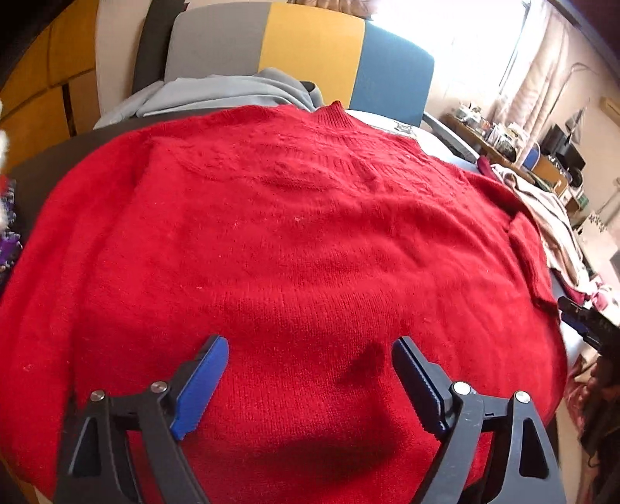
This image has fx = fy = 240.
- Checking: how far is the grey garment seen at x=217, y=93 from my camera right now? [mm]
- 513 millimetres
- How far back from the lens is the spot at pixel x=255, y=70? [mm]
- 636 millimetres
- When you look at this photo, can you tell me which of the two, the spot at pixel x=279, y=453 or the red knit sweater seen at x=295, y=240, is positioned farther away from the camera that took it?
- the red knit sweater seen at x=295, y=240
